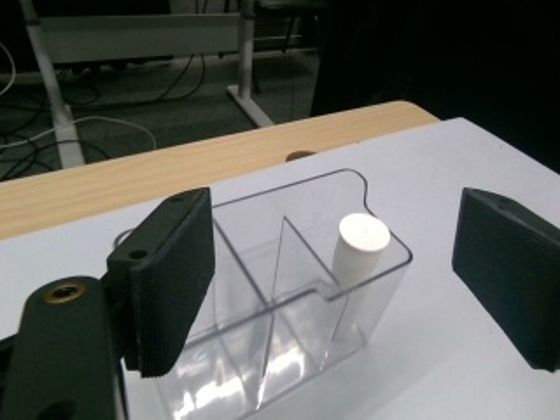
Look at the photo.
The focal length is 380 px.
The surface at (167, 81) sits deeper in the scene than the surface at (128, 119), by 1.0 ft.
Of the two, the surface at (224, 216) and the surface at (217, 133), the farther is the surface at (217, 133).
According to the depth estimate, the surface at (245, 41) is 5.3 ft from the camera.
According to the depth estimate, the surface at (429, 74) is 3.2 ft from the camera.
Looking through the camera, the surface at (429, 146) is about 1.4 ft away.
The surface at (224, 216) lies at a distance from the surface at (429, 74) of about 3.2 ft.
